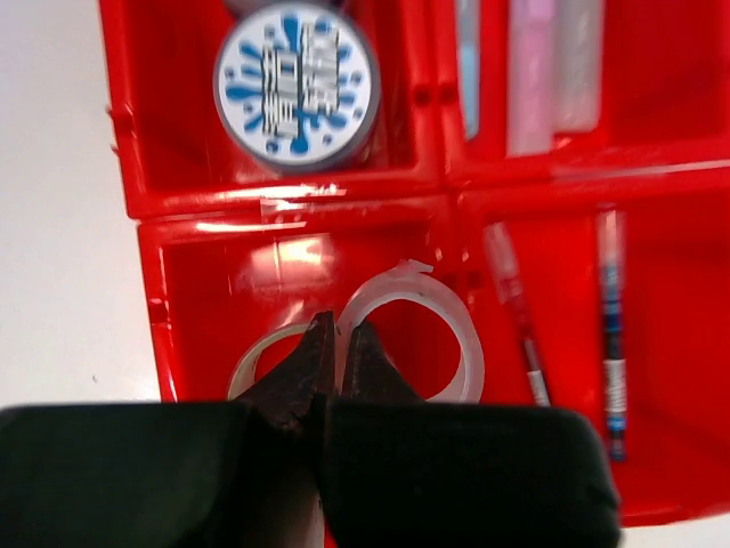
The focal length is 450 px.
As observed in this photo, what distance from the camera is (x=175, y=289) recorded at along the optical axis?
0.569 feet

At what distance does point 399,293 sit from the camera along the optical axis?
0.481 ft

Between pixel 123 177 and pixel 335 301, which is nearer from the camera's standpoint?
pixel 123 177

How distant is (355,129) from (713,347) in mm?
177

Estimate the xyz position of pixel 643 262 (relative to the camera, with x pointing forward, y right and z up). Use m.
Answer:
(0.226, 0.142, 0.008)

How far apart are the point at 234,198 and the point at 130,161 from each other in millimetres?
41

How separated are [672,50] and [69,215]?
30.5 cm

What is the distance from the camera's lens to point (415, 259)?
0.174 m

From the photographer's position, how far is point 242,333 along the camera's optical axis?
0.234m

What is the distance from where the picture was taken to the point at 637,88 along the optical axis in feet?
0.710

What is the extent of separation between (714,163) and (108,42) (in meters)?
0.234

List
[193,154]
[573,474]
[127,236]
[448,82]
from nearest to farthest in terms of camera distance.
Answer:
[573,474], [448,82], [193,154], [127,236]

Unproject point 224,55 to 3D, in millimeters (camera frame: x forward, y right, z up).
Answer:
(168, -53, 84)

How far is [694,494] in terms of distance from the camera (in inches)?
8.41

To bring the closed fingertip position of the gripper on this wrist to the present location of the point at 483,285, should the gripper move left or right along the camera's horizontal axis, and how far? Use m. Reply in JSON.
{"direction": "right", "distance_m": 0.051}

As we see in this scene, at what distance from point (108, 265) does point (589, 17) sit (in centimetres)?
28.3

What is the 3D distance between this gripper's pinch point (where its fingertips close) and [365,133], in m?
0.076

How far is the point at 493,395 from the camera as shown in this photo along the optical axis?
24.7 cm

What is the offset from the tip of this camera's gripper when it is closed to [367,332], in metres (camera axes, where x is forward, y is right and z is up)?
(-0.023, 0.007, 0.001)

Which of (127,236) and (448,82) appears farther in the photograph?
(127,236)

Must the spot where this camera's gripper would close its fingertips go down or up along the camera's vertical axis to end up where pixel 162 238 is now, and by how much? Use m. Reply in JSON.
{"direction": "up", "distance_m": 0.032}

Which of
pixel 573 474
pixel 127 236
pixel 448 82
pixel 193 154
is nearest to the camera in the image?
pixel 573 474

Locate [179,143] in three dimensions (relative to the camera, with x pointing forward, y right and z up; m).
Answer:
(0.198, -0.082, 0.060)

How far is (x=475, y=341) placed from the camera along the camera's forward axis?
14.7 centimetres

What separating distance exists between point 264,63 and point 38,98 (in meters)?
0.152

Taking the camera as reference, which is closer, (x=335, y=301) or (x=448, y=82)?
(x=448, y=82)

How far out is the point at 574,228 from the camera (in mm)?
245
